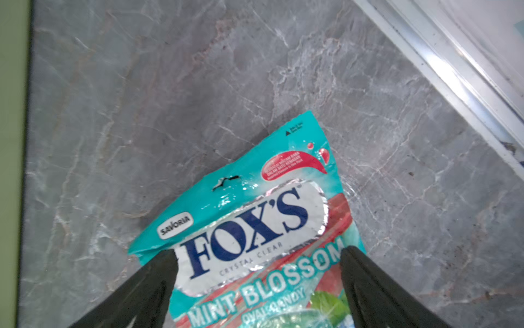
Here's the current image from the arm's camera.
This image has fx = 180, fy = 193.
| the mint bag at column 255, row 216 lateral offset from jaws | left: 2 mm |
| the mint bag at column 255, row 216 z-depth | 103 mm |
| gripper-frame vertical shift to the mint bag at column 255, row 216 | up: 15 mm |
